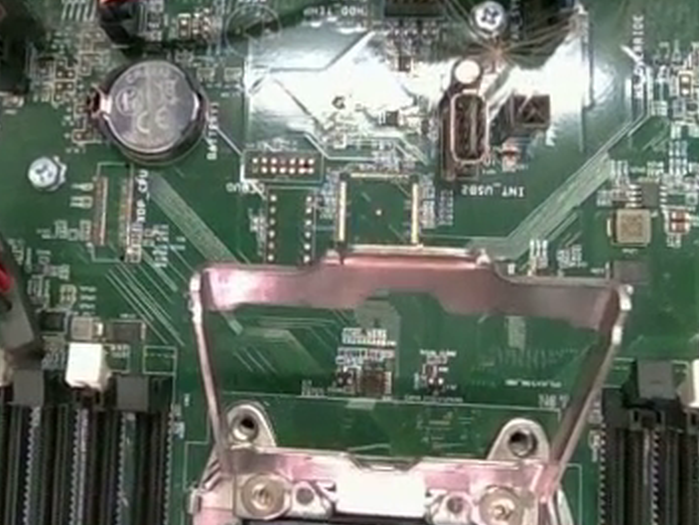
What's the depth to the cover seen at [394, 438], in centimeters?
Approximately 16.3 centimeters
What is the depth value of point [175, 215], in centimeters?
Approximately 16.7 centimeters
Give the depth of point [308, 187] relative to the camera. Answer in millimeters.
Approximately 167 millimeters
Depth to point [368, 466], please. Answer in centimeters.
Approximately 15.3 centimeters
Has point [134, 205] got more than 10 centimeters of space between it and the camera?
Yes
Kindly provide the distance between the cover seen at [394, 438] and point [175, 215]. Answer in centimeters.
Approximately 6.5 centimeters
